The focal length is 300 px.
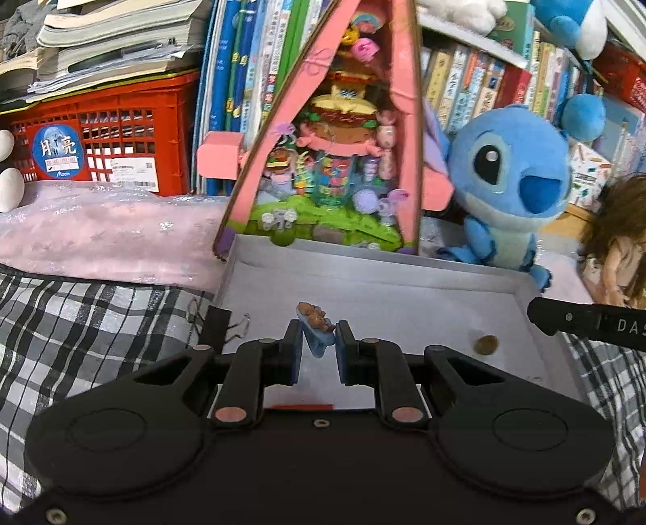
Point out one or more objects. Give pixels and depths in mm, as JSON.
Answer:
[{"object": "blue plush", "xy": [513, 178], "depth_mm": 215}, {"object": "red crate", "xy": [101, 137], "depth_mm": 253}, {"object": "pink triangular toy house", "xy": [343, 141], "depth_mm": 213}, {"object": "brown coin-like disc", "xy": [485, 345], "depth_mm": 219}, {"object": "shallow grey box lid", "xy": [363, 279], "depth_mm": 255}]

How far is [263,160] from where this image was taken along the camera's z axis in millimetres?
202

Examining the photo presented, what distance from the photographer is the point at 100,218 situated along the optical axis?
0.832 feet

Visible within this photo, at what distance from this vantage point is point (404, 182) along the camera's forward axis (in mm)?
217

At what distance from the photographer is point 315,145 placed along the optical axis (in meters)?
0.217

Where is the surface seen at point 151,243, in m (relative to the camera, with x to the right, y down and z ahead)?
(-0.157, -0.010, 0.247)

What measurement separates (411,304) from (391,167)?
0.379 feet

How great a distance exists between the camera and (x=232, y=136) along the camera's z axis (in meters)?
0.249

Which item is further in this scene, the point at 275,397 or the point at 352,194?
the point at 352,194

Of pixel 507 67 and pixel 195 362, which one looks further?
pixel 507 67

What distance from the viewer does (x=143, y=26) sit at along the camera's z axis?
174 millimetres

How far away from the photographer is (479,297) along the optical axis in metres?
0.270

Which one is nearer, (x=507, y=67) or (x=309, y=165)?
(x=309, y=165)

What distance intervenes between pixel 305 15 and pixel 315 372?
12.09 inches

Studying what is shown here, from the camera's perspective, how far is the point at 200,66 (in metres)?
0.245

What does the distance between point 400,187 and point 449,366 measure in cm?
16.7

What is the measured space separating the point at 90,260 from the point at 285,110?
0.704 ft

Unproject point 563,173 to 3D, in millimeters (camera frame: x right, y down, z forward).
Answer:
(220, -73, 200)
